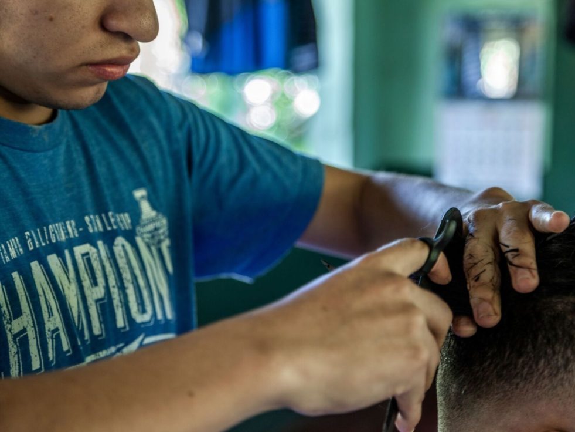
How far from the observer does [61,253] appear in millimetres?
1209

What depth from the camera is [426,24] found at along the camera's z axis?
5164 mm

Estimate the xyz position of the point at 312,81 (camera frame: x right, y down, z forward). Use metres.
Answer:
(0.18, -0.96, 4.89)

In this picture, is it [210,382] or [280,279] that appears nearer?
[210,382]

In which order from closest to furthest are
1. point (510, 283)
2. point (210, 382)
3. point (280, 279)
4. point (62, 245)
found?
1. point (210, 382)
2. point (510, 283)
3. point (62, 245)
4. point (280, 279)

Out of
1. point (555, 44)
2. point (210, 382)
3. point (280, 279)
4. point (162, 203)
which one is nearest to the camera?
point (210, 382)

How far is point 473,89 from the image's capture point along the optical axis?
515cm

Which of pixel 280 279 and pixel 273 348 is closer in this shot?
pixel 273 348

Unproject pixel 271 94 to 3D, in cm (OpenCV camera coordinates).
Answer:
(-11, -83, 468)

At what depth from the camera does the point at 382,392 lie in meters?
0.74

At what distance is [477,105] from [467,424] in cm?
442

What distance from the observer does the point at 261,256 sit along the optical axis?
5.48 ft

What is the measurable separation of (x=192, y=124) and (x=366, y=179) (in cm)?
43

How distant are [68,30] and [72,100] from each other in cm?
12

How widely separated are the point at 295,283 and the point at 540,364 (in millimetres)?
3016

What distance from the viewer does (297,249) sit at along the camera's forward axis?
397cm

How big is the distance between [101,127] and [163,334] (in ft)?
1.45

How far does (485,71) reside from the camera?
5.14m

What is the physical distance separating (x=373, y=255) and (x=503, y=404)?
429 mm

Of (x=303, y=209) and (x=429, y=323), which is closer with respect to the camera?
(x=429, y=323)

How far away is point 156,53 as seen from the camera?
4145mm

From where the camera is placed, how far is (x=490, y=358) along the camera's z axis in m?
1.04

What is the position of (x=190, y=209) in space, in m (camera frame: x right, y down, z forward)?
(-0.21, -0.01, 1.52)
